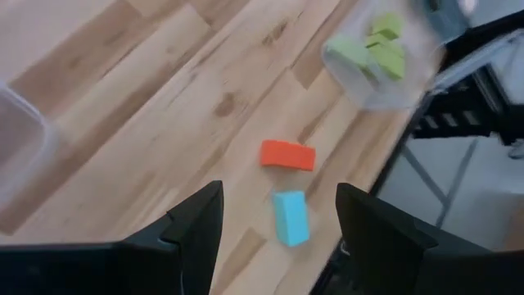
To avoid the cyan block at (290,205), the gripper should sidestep left.
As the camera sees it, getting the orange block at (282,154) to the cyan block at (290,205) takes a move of 0.4 inches right, 2.4 inches down and 0.1 inches forward.
